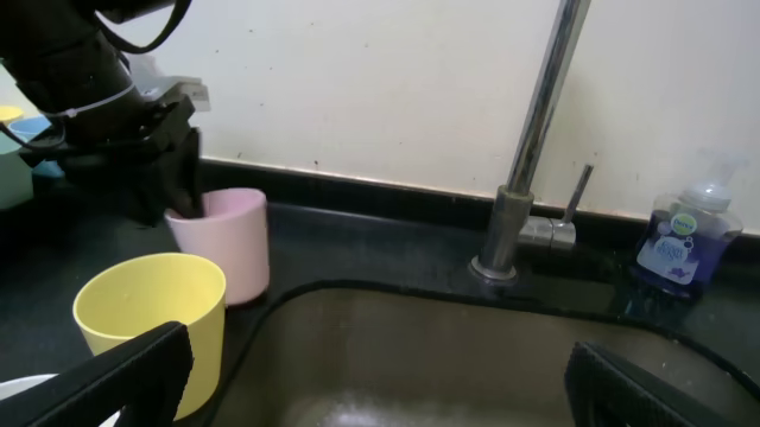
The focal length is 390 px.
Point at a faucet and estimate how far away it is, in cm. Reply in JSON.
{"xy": [515, 229], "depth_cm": 33.6}
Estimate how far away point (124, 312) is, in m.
0.224
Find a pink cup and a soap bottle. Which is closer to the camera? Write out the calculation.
Pink cup: at (222, 236), depth ≈ 26.0 cm
Soap bottle: at (692, 230), depth ≈ 34.3 cm
Depths: 26.0 < 34.3
Closer: pink cup
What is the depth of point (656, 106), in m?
0.378
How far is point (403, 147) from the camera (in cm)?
41.2
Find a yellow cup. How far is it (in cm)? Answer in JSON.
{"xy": [159, 288], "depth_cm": 23.9}
